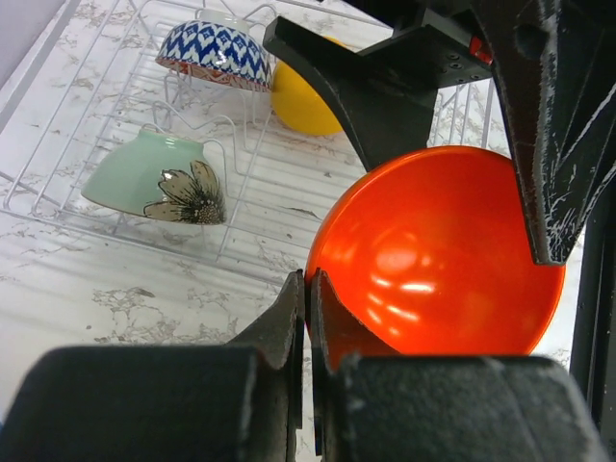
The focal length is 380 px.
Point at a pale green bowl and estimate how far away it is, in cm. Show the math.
Position in the image: (157, 177)
Edge pixels: (101, 162), (222, 193)
Apparent size = √((222 - 101)² + (193 - 162)²) = 125 px
Real size ≈ 9.7 cm
Distance from the camera = focal length × real size / apparent size = 380 × 9.7 / 125 = 29.5 cm
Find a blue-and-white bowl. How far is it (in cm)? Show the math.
Position in the image: (213, 48)
Edge pixels: (169, 31), (270, 65)
Apparent size = √((270 - 169)² + (65 - 31)²) = 107 px
Real size ≈ 9.4 cm
Distance from the camera = focal length × real size / apparent size = 380 × 9.4 / 107 = 33.4 cm
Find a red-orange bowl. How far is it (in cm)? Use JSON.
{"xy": [422, 247], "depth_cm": 17.9}
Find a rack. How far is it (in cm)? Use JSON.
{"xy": [285, 177], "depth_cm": 42.6}
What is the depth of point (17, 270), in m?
0.38
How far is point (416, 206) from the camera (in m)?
0.17
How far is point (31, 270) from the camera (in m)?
0.38
